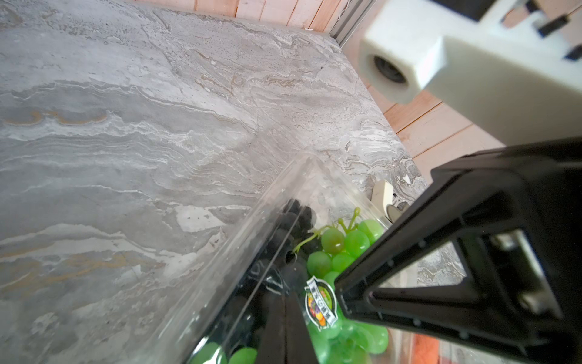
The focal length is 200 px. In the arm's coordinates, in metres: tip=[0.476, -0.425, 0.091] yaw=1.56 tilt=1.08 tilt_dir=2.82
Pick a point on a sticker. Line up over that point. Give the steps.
Sticker: pixel (321, 303)
Going straight down, the gripper lands at: (263, 303)
Offset right in the image ≈ 0.026 m
Offset up in the image ≈ -0.001 m
Image right, in the arm's axes = (cos(yaw), sin(yaw)) = (cos(1.56), sin(1.56)) = (0.011, 1.000)
Image up, in the arm's axes = (-sin(yaw), cos(yaw)) = (-1.000, 0.011)
Move = offset right × image right + offset up × image up = 0.026 × (0.011, 1.000) + (-0.001) × (-1.000, 0.011) = (0.001, 0.026) m
Target = tip + move = (0.476, -0.425) + (0.001, 0.026) = (0.477, -0.399) m
Length of the move = √(0.001² + 0.026²) = 0.026 m
Lined up to begin with (within 0.02 m)? 0.026 ≥ 0.02, so no
